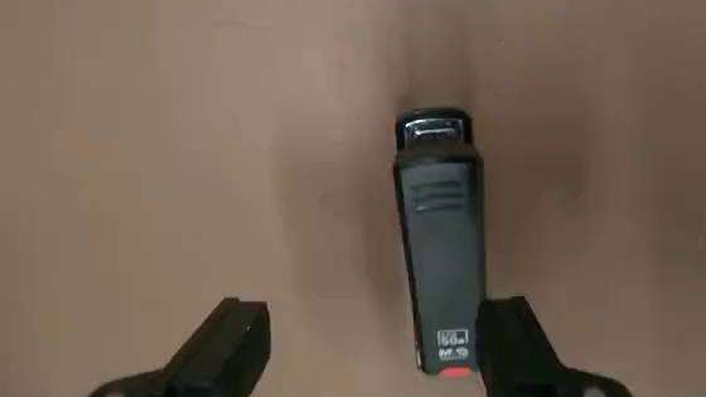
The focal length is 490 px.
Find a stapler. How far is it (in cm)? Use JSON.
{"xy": [440, 232], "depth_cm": 19.0}
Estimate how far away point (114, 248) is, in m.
0.27
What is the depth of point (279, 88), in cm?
25.1
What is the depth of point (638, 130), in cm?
25.0
